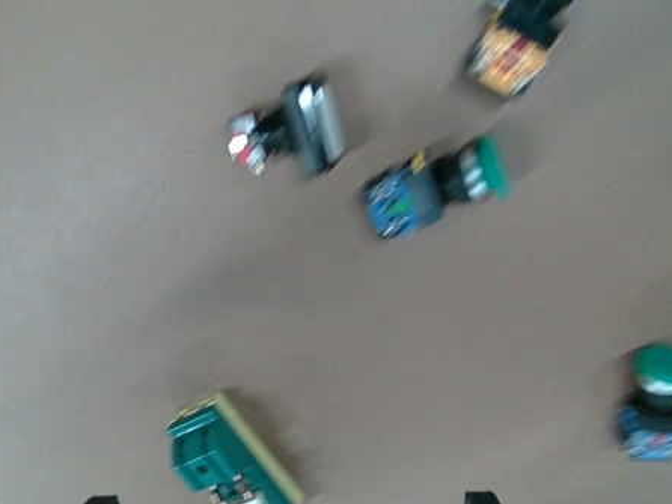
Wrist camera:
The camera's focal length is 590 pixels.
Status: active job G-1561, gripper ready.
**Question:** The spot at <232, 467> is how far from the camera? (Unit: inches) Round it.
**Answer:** 16 in

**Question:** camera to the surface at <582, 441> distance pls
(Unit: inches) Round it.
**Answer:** 17 in

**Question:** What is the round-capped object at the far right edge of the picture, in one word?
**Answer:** Button

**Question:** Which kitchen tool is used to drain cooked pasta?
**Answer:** A colander

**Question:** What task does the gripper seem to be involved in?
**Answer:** It seems to be picking up or sorting small parts scattered on a flat surface.

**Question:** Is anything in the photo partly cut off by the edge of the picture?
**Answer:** Yes, some of the items are cut off by the edge.

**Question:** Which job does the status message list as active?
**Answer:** G-1561

